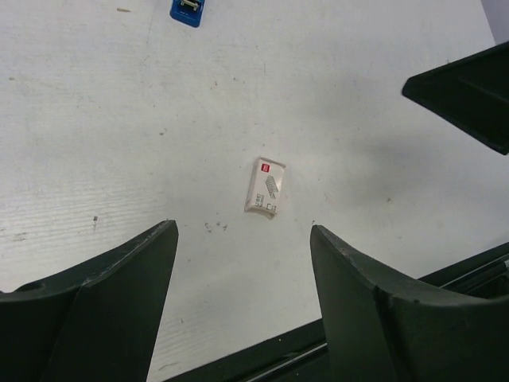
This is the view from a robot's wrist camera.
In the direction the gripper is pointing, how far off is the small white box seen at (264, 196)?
115 mm
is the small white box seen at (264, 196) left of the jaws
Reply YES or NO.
NO
